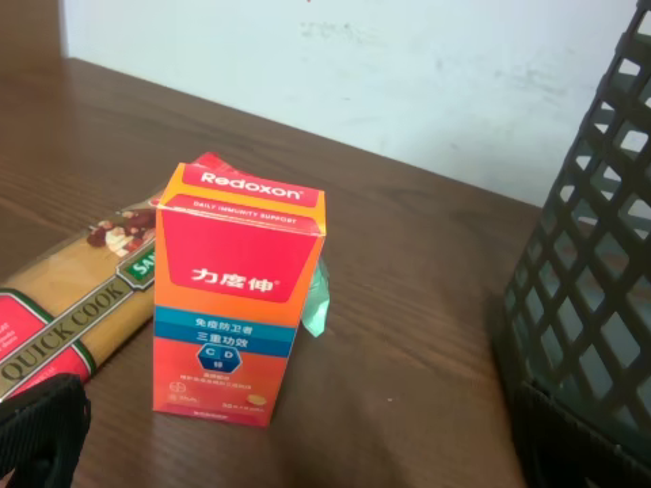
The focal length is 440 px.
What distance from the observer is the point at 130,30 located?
61.5 centimetres

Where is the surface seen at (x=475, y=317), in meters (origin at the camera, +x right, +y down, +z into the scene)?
(0.129, 0.064, 0.389)

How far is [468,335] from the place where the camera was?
0.37 metres

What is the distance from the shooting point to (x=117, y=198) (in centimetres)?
40.3

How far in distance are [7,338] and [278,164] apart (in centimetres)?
35.8

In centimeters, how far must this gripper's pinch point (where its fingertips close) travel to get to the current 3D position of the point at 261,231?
9.2

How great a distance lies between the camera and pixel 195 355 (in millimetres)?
220

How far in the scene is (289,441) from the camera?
0.26 m

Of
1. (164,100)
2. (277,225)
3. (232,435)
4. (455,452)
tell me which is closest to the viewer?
(277,225)

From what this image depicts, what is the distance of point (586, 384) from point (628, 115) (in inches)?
5.36

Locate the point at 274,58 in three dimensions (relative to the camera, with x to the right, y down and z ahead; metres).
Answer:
(-0.069, -0.250, 0.591)

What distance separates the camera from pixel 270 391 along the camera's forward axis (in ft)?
0.79

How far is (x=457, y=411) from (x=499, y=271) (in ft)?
0.64

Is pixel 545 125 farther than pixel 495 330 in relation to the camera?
Yes

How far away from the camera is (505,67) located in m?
0.53

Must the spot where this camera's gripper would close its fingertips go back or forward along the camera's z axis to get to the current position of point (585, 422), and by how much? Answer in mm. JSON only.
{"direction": "back", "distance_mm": 20}

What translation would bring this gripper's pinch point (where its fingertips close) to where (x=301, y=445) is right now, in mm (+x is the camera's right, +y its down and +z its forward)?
(-8, 85, 163)

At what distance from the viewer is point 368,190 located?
532 millimetres

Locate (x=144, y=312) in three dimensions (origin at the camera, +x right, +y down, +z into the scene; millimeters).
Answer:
(-120, 45, 285)

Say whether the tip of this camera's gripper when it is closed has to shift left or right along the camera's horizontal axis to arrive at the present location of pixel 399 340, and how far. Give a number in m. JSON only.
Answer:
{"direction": "right", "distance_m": 0.063}

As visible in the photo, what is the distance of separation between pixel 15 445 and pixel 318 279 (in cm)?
26.1

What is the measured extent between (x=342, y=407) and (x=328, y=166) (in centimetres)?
34.4

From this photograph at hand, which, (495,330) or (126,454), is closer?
(126,454)

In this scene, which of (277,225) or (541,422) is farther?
(277,225)

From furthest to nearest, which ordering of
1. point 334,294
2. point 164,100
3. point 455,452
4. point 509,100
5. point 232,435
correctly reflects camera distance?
point 164,100
point 509,100
point 334,294
point 455,452
point 232,435

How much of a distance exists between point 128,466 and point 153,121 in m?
0.44

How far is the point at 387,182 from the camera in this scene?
1.839 feet
